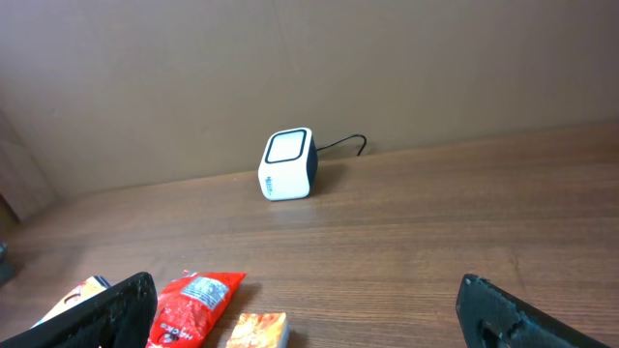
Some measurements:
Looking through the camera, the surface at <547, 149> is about 18.5 in away.
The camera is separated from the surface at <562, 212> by 13.7 in.
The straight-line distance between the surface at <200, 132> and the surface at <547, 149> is 25.7 in.
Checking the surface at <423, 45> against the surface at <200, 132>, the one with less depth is the surface at <423, 45>.
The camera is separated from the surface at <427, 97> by 21.9 in.
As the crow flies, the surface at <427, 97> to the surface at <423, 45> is 3.5 in.
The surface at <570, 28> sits 18.1 in from the camera.
